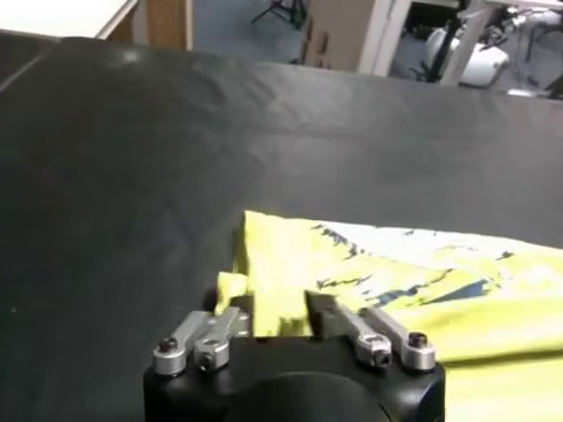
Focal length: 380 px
What depth would a depth sensor at the camera report for the spot at pixel x=88, y=251? (in mm) -> 281
Which one's nearer, the shirt @ x=450, y=311 or the spot at pixel x=42, y=176? -> shirt @ x=450, y=311
Depth-wise, how much farther is the spot at pixel x=404, y=51 than the spot at pixel x=171, y=145? (in mm) -> 2836
